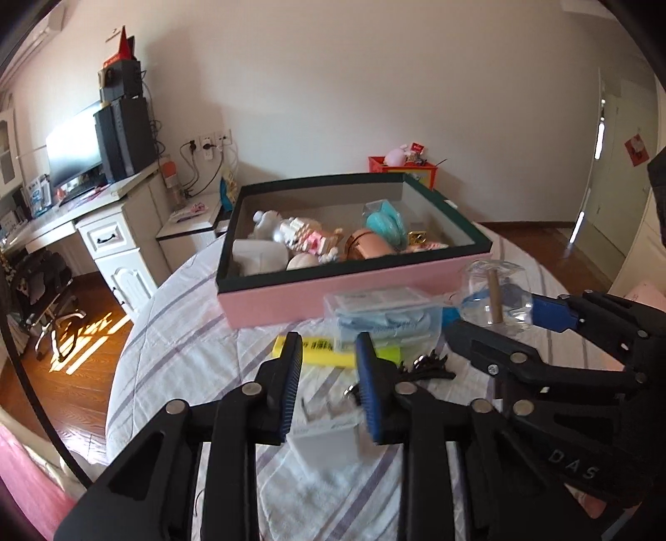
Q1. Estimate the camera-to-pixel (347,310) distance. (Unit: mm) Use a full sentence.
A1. The distance from the camera to pixel (347,310) is 197 mm.

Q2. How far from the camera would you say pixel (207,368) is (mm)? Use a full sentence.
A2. From the lens, pixel (207,368) is about 191 mm away.

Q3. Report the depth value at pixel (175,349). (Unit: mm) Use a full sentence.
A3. Pixel (175,349) is at a depth of 203 mm.

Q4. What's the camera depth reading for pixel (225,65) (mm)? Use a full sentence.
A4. The range from the camera to pixel (225,65) is 874 mm.

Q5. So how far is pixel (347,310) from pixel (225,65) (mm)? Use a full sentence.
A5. The vector from pixel (347,310) to pixel (225,65) has a length of 1351 mm.

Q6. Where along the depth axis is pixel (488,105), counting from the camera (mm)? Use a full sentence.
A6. In camera coordinates, pixel (488,105) has a depth of 1162 mm.

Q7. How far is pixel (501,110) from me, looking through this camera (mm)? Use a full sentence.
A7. Pixel (501,110) lies at roughly 1179 mm from the camera.

